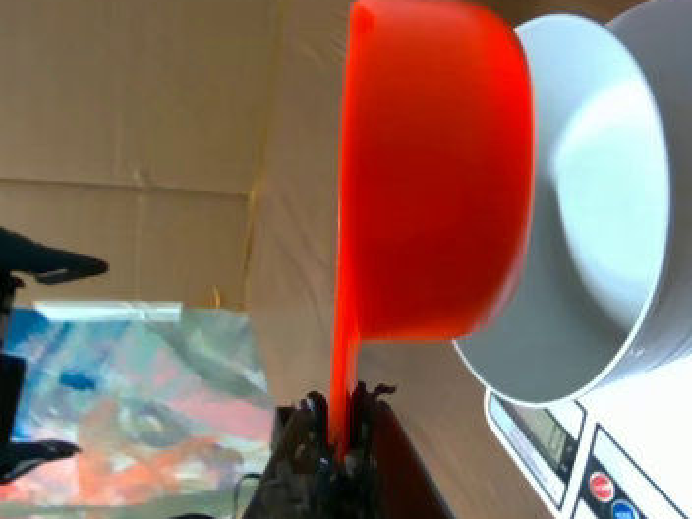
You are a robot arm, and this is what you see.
1. How far is it from the fingertips to the scale at pixel 687,466? I need it in centimeters. Tell me briefly.
The scale at pixel 687,466 is located 17.2 centimeters from the end effector's fingertips.
